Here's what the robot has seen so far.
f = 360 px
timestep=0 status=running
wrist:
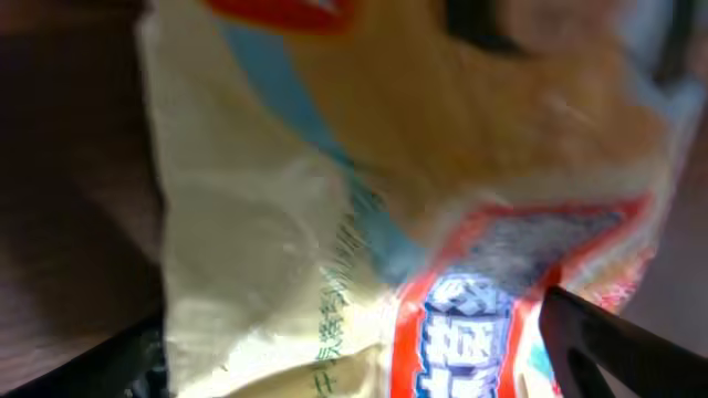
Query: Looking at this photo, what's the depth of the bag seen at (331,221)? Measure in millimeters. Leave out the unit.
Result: 84
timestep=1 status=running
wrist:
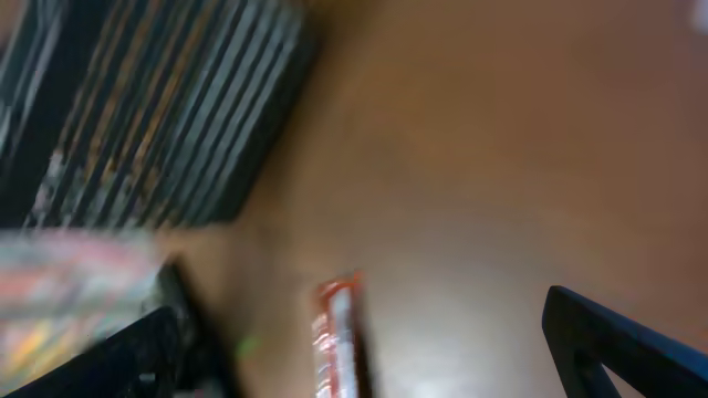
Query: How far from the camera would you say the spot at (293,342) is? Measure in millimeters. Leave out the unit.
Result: 425
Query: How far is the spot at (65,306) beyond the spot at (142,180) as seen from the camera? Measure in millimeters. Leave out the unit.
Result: 536
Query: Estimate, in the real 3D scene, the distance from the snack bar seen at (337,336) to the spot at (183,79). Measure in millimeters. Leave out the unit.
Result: 321
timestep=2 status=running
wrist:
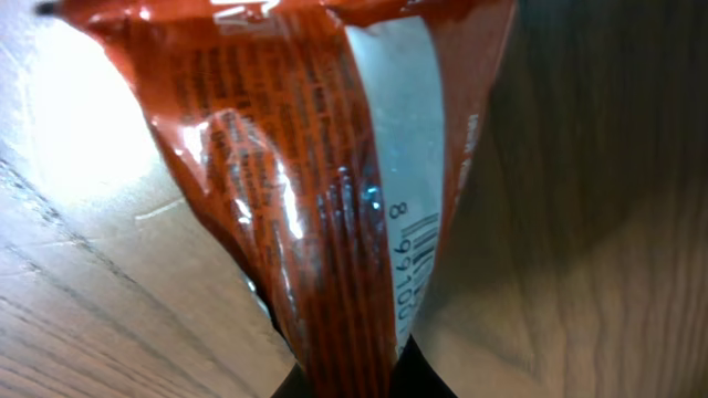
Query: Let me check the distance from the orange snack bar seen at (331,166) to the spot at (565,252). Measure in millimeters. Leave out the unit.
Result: 77
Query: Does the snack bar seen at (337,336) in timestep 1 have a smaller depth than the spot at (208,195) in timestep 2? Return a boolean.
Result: False
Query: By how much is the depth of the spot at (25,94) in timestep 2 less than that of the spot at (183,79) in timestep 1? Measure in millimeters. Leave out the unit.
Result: 319
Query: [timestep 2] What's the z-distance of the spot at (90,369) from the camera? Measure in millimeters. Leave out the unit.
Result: 105
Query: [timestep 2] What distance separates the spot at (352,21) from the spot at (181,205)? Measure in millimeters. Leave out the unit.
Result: 50
